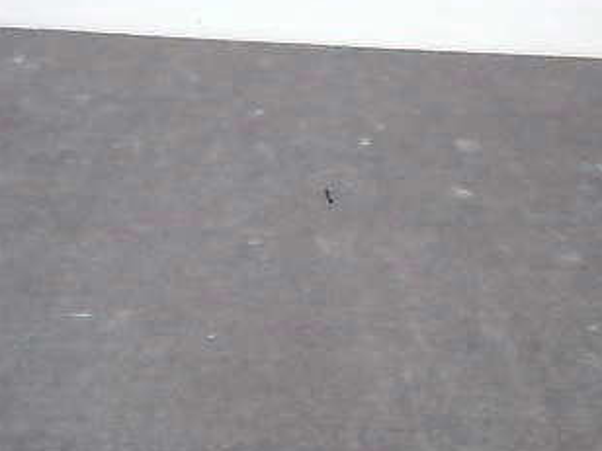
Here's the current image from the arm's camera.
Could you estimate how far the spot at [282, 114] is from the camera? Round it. 59 cm
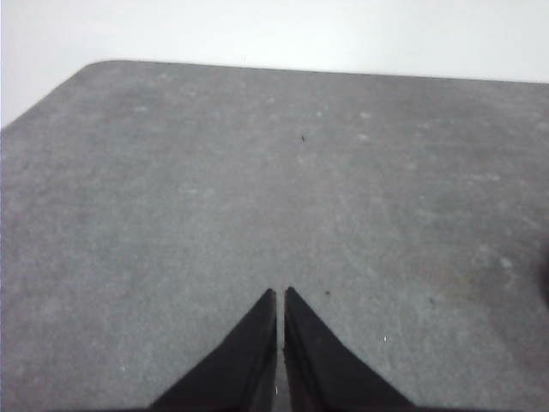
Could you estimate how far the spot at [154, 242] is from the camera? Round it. 31 cm
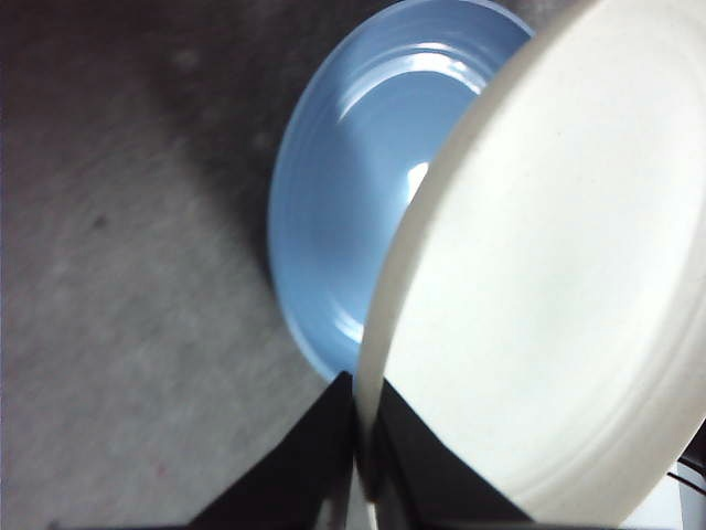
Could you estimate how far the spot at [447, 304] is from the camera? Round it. 13 cm
